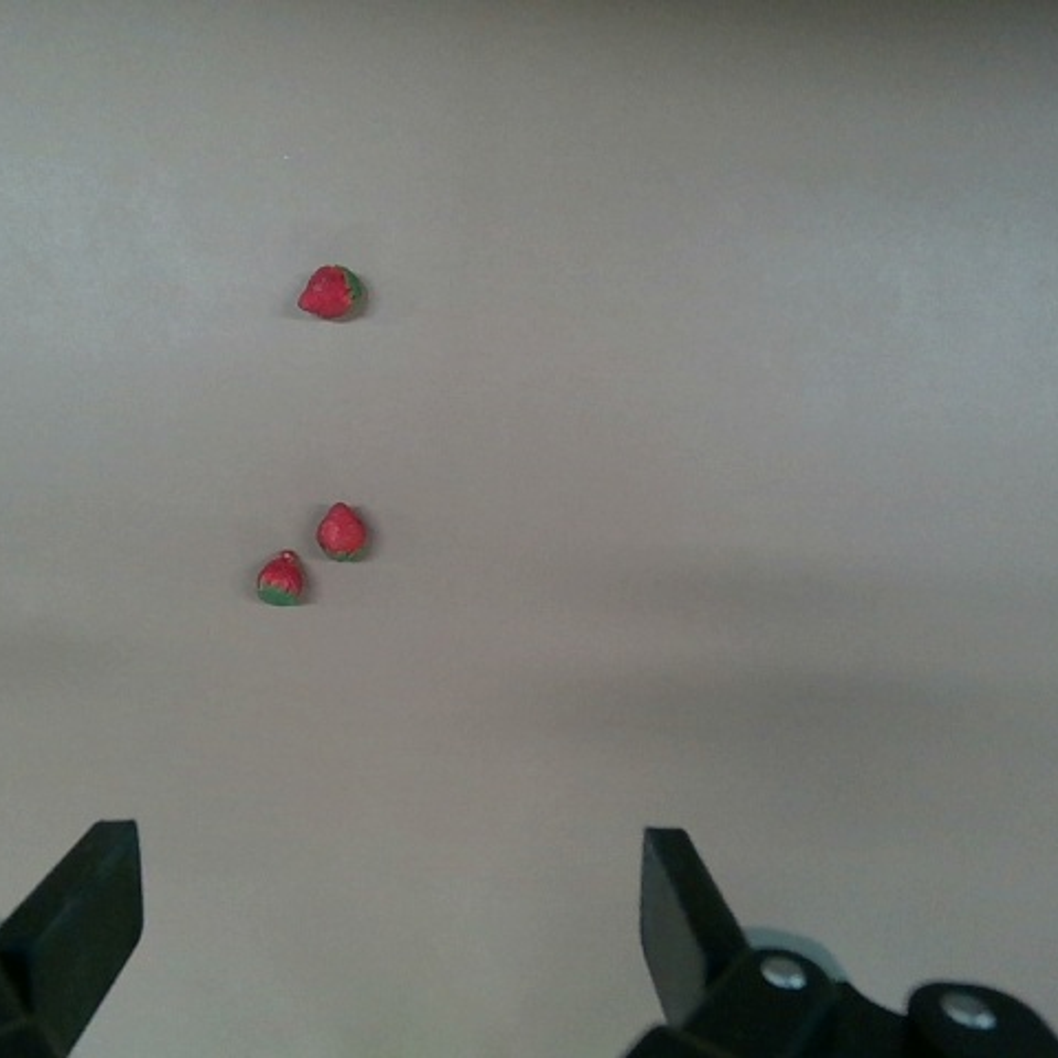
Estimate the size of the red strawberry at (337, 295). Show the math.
Actual size: about 3.5 cm
Endpoints: (308, 281), (359, 306)
Size in pixels = sqrt((359 - 308)^2 + (306 - 281)^2) = 57 px
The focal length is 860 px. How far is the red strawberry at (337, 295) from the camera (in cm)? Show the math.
Distance from the camera = focal length * actual size / size in pixels = 860 * 3.5 / 57 = 52.8 cm
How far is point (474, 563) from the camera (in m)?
0.58
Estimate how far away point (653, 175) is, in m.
0.54
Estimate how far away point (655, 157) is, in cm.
53.6
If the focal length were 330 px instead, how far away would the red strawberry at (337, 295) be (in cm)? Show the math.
Distance from the camera = focal length * actual size / size in pixels = 330 * 3.5 / 57 = 20.3 cm
